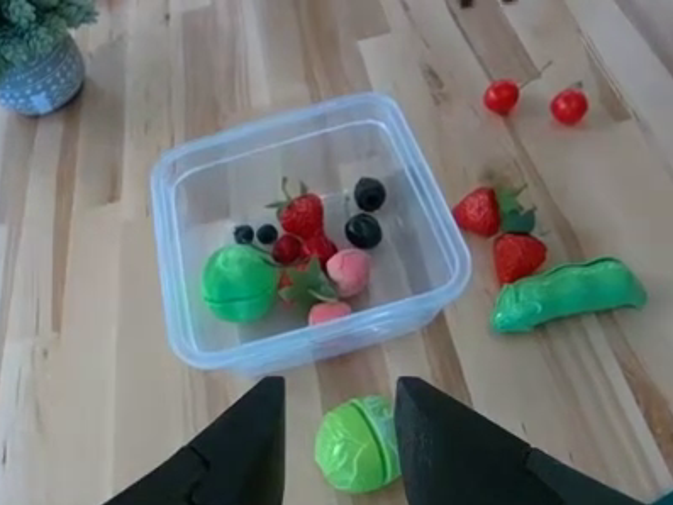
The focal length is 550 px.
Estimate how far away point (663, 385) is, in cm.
31.6
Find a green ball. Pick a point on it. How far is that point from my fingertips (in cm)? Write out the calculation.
Where the fingertips would meet: at (352, 406), depth ≈ 11.0 cm
Green ball: at (355, 444), depth ≈ 28.9 cm
Forward = object depth - fingertip depth = 28.9 - 11.0 = 17.9 cm
Right of the fingertips ≈ 1.8 cm
Down from the fingertips ≈ 5.2 cm
Distance = √(forward² + right² + down²) = √(17.9² + 1.8² + 5.2²) = 18.7 cm
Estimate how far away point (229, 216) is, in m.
0.433
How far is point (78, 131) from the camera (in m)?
0.515
